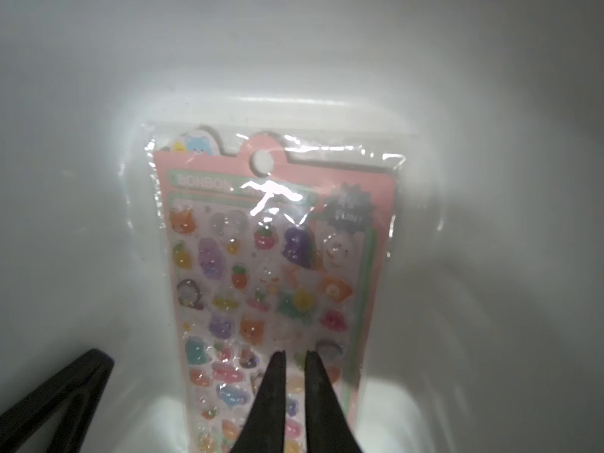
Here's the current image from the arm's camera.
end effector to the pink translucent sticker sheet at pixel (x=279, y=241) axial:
2.0 centimeters
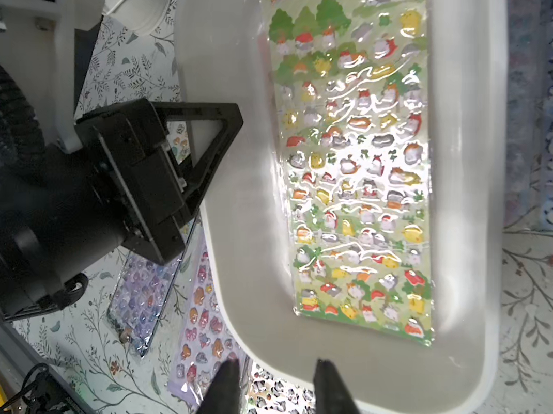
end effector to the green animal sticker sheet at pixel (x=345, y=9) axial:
14.9 centimeters
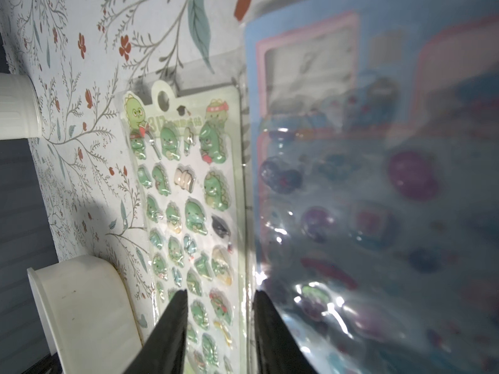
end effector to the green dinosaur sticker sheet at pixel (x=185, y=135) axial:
4.9 centimeters
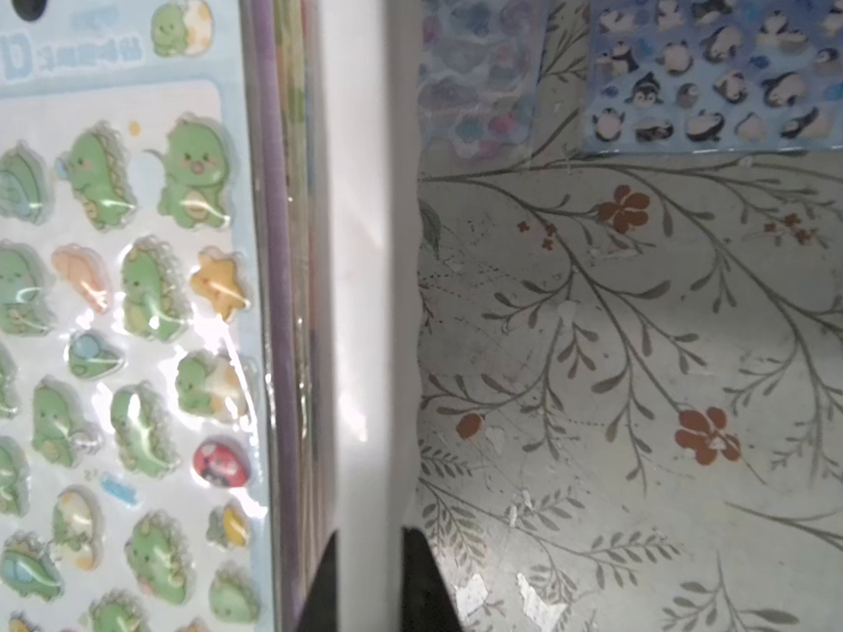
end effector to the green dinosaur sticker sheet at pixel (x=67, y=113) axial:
6.7 centimeters
